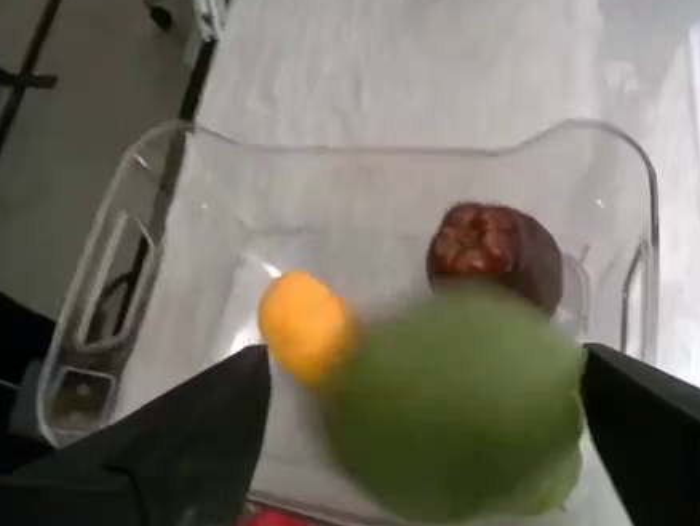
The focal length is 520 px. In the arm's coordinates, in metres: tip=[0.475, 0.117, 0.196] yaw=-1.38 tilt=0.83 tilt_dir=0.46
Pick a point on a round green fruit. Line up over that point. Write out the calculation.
Round green fruit: pixel (454, 410)
Going straight down, the gripper lands at: (430, 377)
Error right in the image ≈ 0.004 m
Error up in the image ≈ -0.008 m
Image right, in the arm's axes = (cos(yaw), sin(yaw)) = (cos(-1.38), sin(-1.38)) = (0.190, -0.982)
Image up, in the arm's axes = (-sin(yaw), cos(yaw)) = (0.982, 0.190)
Move = error right * image right + error up * image up = 0.004 * (0.190, -0.982) + (-0.008) * (0.982, 0.190) = (-0.007, -0.005) m
New position = tip + move = (0.475, 0.117) + (-0.007, -0.005) = (0.468, 0.112) m
Length of the move = sqrt((-0.007)^2 + (-0.005)^2) = 0.009 m
Lined up before the move (within 0.02 m)? 0.009 < 0.02, so yes
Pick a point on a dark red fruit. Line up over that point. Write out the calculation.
Dark red fruit: pixel (497, 250)
Going straight down, the gripper lands at: (430, 377)
Error right in the image ≈ 0.013 m
Error up in the image ≈ 0.088 m
Image right, in the arm's axes = (cos(yaw), sin(yaw)) = (cos(-1.38), sin(-1.38)) = (0.190, -0.982)
Image up, in the arm's axes = (-sin(yaw), cos(yaw)) = (0.982, 0.190)
Move = error right * image right + error up * image up = 0.013 * (0.190, -0.982) + 0.088 * (0.982, 0.190) = (0.089, 0.004) m
New position = tip + move = (0.475, 0.117) + (0.089, 0.004) = (0.564, 0.121) m
Length of the move = sqrt(0.089^2 + 0.004^2) = 0.089 m
Lined up before the move (within 0.02 m)? 0.089 >= 0.02, so no
